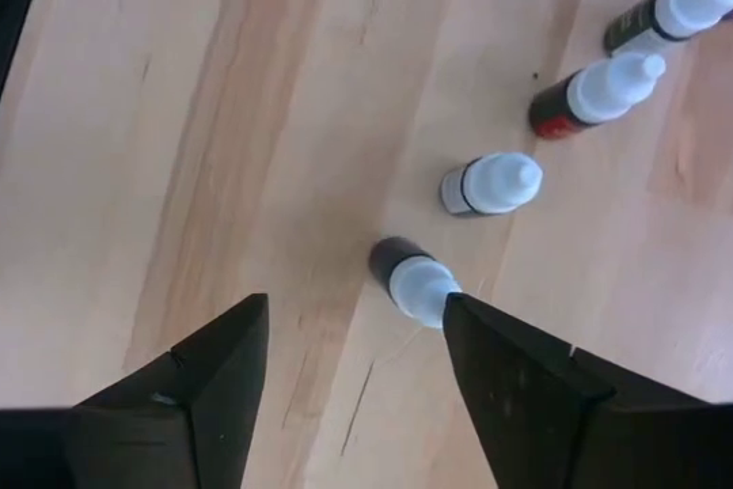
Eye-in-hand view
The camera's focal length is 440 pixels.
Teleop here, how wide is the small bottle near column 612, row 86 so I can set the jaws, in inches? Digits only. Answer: 0.7
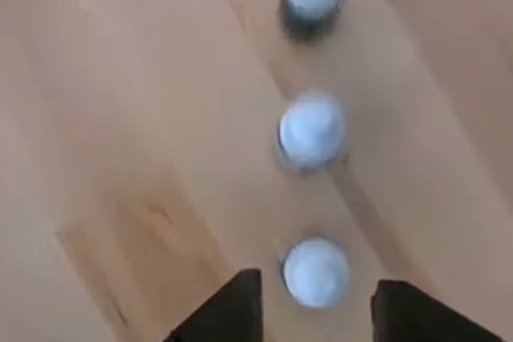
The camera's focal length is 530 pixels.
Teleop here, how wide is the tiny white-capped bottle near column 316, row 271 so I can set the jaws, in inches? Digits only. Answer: 0.7
